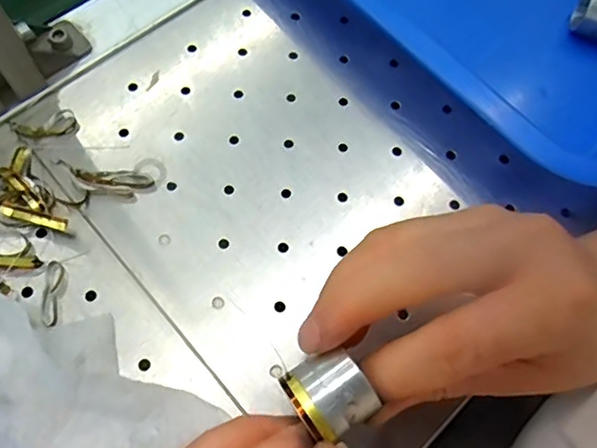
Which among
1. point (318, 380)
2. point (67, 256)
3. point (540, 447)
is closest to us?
point (318, 380)

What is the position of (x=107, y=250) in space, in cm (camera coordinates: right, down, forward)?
(-8.9, 1.2, 25.8)

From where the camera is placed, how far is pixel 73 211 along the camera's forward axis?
26.2 centimetres

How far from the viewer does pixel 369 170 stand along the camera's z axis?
283 mm

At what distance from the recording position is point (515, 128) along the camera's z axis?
0.845 feet

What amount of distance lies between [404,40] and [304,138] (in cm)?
7.0

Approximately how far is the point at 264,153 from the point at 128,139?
6.9 centimetres

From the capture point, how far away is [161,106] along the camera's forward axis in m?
0.287

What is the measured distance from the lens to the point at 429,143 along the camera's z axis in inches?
11.54

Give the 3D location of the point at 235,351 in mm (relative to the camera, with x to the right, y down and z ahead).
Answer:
(-28, 55, 246)

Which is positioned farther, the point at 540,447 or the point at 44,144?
the point at 44,144

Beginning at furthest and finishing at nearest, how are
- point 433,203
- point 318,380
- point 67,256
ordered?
point 433,203, point 67,256, point 318,380

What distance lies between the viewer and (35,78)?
0.275 metres

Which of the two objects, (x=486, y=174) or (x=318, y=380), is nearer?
(x=318, y=380)

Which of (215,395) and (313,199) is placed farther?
(313,199)

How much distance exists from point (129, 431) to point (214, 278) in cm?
7.1

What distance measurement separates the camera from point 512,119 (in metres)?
0.259

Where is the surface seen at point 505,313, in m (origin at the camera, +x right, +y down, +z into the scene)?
(0.059, 0.025, 0.162)

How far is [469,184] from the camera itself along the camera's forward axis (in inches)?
11.29

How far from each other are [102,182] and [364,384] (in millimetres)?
165

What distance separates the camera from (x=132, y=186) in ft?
0.882

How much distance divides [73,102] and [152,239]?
0.089 metres

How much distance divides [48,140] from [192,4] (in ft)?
0.371
